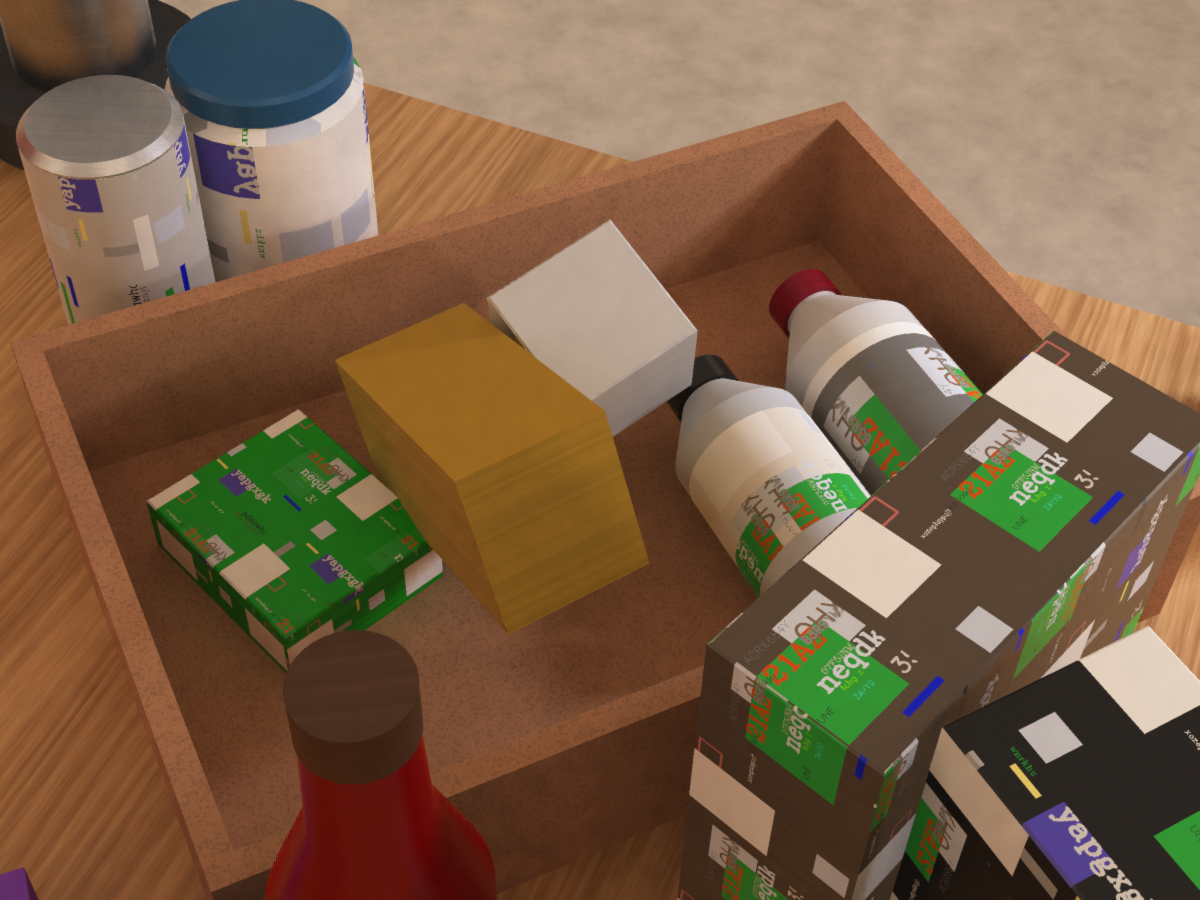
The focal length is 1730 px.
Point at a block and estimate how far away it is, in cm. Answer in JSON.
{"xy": [495, 464], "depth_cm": 57.2}
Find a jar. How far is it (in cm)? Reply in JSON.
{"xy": [273, 132], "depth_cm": 72.6}
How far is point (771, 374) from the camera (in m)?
0.772
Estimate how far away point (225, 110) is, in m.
0.717
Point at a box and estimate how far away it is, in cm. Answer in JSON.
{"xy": [294, 538], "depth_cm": 66.7}
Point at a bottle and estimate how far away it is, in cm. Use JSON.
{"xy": [759, 471], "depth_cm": 66.0}
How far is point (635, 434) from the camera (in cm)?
74.6
